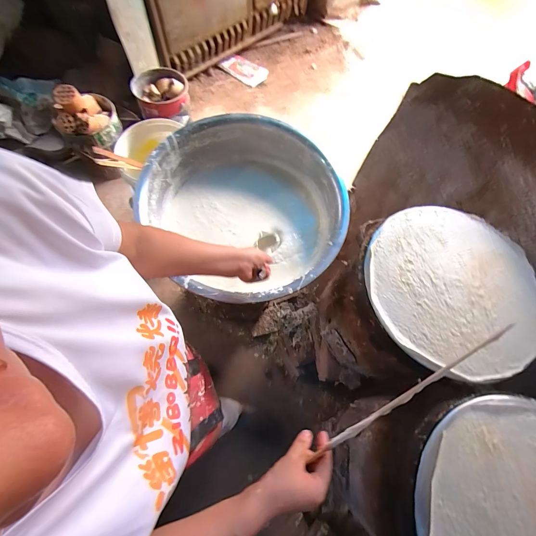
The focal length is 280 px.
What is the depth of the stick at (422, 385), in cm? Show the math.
Edges: (307, 460), (509, 330)
Real size ~ 32.3 cm
Apparent size = sqrt((509 - 307)**2 + (460 - 330)**2) = 240 px
Depth = focal length * real size / apparent size = 280 * 32.3 / 240 = 37.7 cm
